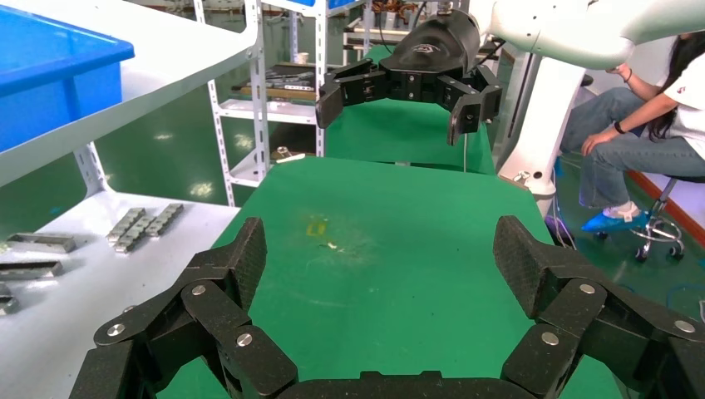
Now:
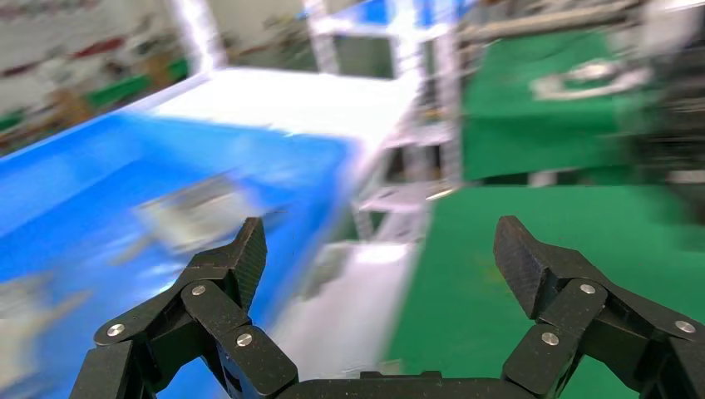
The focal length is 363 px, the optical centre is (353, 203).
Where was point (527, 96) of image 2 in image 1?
hidden
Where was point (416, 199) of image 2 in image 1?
hidden
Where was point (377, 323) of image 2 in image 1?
hidden
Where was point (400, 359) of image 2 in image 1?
hidden
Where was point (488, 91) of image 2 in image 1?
hidden
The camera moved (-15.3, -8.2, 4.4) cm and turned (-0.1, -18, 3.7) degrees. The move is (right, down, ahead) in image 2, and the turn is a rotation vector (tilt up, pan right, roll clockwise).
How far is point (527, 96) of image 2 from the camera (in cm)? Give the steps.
Same point in image 1: hidden, so can't triangulate
Estimated depth ≈ 134.2 cm
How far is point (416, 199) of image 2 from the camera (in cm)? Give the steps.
Same point in image 1: hidden, so can't triangulate
Estimated depth ≈ 167.4 cm
